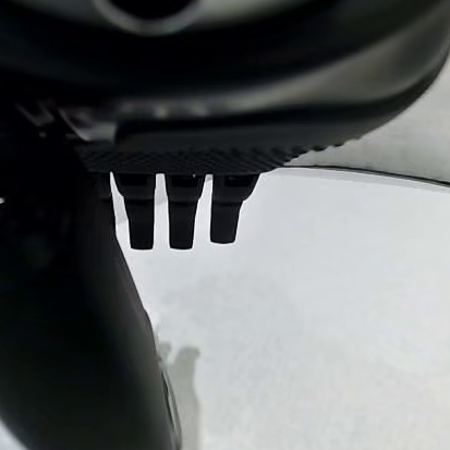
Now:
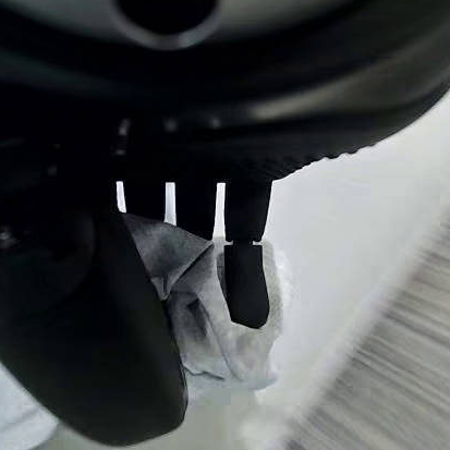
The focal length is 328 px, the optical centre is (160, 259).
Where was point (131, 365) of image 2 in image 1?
on the gripper
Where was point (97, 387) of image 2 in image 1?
on the gripper
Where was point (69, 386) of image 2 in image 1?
on the gripper
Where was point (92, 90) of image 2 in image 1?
on the gripper
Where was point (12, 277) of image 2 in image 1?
on the gripper
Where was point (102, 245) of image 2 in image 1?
on the gripper
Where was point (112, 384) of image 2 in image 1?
on the gripper
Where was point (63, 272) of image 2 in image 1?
on the gripper
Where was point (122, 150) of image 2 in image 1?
on the gripper
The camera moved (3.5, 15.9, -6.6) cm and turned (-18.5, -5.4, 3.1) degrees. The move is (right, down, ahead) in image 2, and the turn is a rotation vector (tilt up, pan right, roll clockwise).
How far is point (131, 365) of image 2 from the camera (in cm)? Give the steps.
Match in image 1: it moves with the camera, so can't triangulate
Estimated depth ≈ 8.2 cm
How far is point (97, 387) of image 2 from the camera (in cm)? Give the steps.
Match in image 1: it moves with the camera, so can't triangulate
Estimated depth ≈ 8.4 cm
